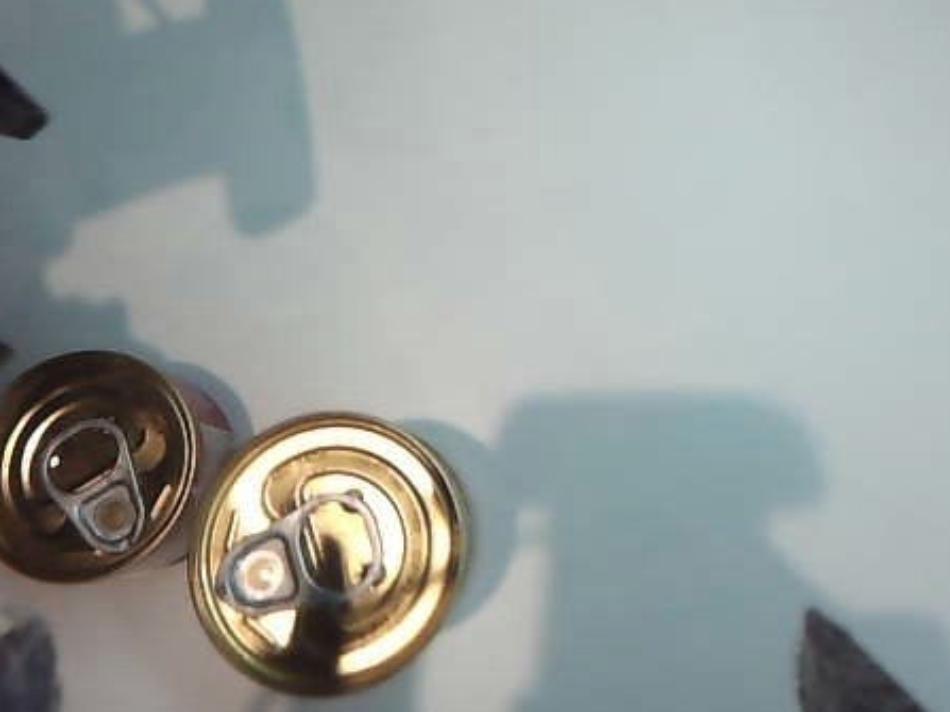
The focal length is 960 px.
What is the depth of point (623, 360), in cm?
27.1
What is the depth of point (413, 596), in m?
0.189
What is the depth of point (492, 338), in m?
0.272
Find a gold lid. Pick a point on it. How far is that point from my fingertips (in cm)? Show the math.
Where the fingertips would meet: at (427, 619), depth ≈ 9.6 cm
Gold lid: at (332, 528), depth ≈ 19.2 cm
Ahead = object depth − fingertip depth = 19.2 − 9.6 = 9.6 cm
Right of the fingertips ≈ -2.8 cm
Down from the fingertips ≈ 1.9 cm
Distance = √(ahead² + right² + down²) = √(9.6² + (-2.8)² + 1.9²) = 10.2 cm
